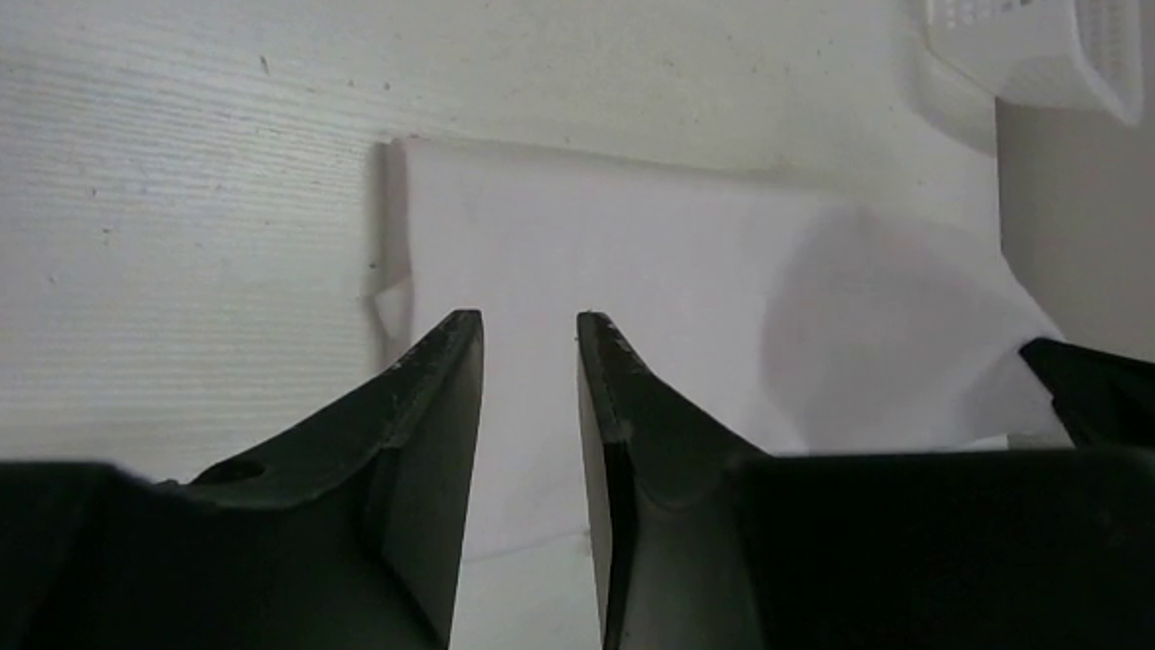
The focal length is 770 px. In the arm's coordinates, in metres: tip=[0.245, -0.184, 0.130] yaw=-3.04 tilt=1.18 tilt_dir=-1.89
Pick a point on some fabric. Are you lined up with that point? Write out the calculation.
Fabric: at (676, 251)
Going straight down, the gripper lands at: (264, 336)
Offset right in the picture ≈ 0.200 m
Offset up in the picture ≈ 0.041 m
Picture right, in the arm's axes = (cos(yaw), sin(yaw)) = (cos(-3.04), sin(-3.04)) = (-0.995, -0.101)
Picture up, in the arm's axes = (-sin(yaw), cos(yaw)) = (0.101, -0.995)
Move = offset right × picture right + offset up × picture up = 0.200 × (-0.995, -0.101) + 0.041 × (0.101, -0.995) = (-0.195, -0.061) m
New position = tip + move = (0.245, -0.184) + (-0.195, -0.061) = (0.050, -0.245) m
Length of the move = √((-0.195)² + (-0.061)²) = 0.204 m
Lined up (within 0.02 m)? 0.204 ≥ 0.02, so no
